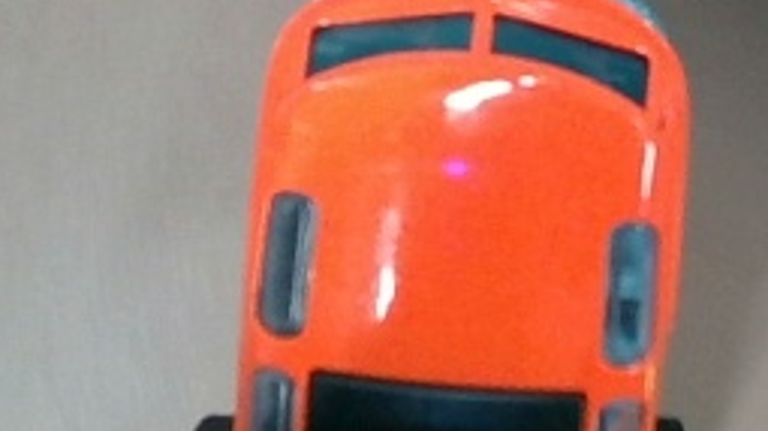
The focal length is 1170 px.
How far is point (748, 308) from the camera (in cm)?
21.2
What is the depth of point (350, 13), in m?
0.115
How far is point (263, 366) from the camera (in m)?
0.111
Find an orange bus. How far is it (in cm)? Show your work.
Pixel: (465, 230)
Endpoints: (241, 350), (658, 382)
Span in the image = √((658 − 241)² + (382 − 350)²) = 418 px
Physical span ≈ 4.0 cm
Depth = focal length × physical span / span in the image = 1170 × 4.0 / 418 = 11.2 cm
